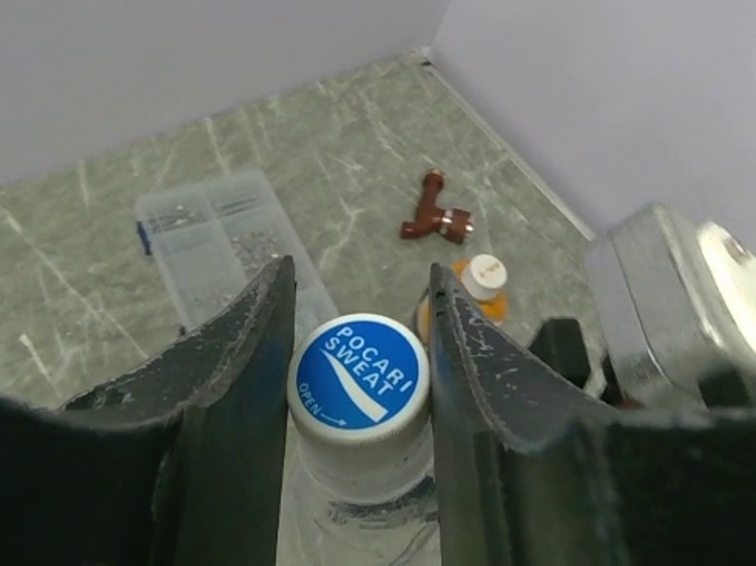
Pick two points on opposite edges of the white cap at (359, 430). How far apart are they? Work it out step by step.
Real size ≈ 3.7 cm
Endpoints: (356, 315), (361, 503)
Size in the image = sqrt((361 - 356)^2 + (503 - 315)^2) = 188 px
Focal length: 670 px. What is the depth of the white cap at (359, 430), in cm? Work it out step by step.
Depth = focal length * real size / size in the image = 670 * 3.7 / 188 = 13.2 cm
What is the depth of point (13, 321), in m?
0.583
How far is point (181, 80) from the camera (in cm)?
71.8
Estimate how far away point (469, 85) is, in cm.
98.1
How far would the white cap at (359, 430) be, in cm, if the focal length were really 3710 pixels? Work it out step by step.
Depth = focal length * real size / size in the image = 3710 * 3.7 / 188 = 73.0 cm
